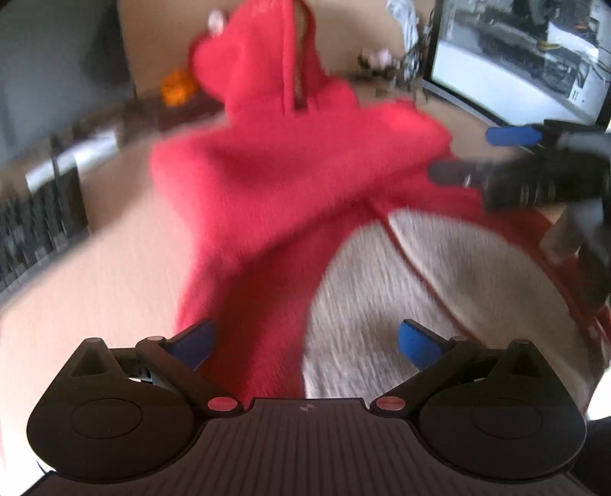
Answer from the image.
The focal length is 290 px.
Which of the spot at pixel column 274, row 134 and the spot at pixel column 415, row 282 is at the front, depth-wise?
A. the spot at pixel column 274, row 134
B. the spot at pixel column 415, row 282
B

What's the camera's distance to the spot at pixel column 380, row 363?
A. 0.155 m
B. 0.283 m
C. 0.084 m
A

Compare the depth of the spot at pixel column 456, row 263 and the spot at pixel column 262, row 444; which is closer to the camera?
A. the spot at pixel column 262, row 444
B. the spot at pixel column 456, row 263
A

